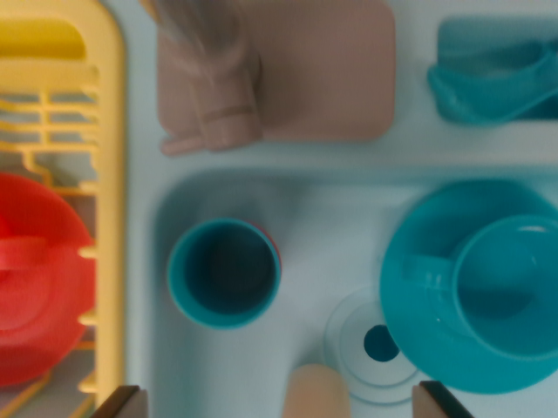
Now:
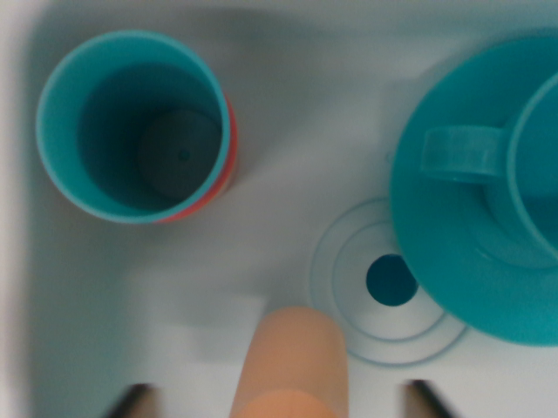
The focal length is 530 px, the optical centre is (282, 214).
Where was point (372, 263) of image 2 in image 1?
[368, 331]
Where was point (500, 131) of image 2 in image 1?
[448, 262]
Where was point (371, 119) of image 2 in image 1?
[368, 232]
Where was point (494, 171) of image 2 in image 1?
[444, 288]
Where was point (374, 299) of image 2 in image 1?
[369, 356]
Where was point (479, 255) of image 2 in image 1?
[441, 330]
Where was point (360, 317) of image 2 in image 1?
[359, 369]
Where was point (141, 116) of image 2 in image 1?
[216, 240]
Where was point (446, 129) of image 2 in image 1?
[415, 257]
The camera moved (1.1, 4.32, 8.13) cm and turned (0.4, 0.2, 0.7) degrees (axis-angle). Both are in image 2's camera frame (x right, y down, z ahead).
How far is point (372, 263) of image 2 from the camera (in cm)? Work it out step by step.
Same point in image 1: (368, 331)
Lens distortion: small
Without the rotation = (368, 331) rotated by (-0.4, -0.2, -0.7) degrees = (368, 334)
Parallax in y = 334 - 263 = 71 px
Pixels from centre = 334 - 214 = 120 px
Depth = (focal length · move down - pixels from centre · move ahead) / parallax = (530 · 4.32 - 120 · 8.13) / 71 = (2289.6 - 975.6) / 71 = 1314 / 71 = 18.5 cm
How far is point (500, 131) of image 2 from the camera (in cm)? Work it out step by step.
Same point in image 1: (448, 262)
Lens distortion: small
Without the rotation = (448, 262) rotated by (-0.4, -0.2, -0.7) degrees = (447, 264)
Parallax in y = 264 - 131 = 133 px
Pixels from centre = 264 - 214 = 50 px
Depth = (focal length · move down - pixels from centre · move ahead) / parallax = (530 · 4.32 - 50 · 8.13) / 133 = (2289.6 - 406.5) / 133 = 1883.1 / 133 = 14.2 cm
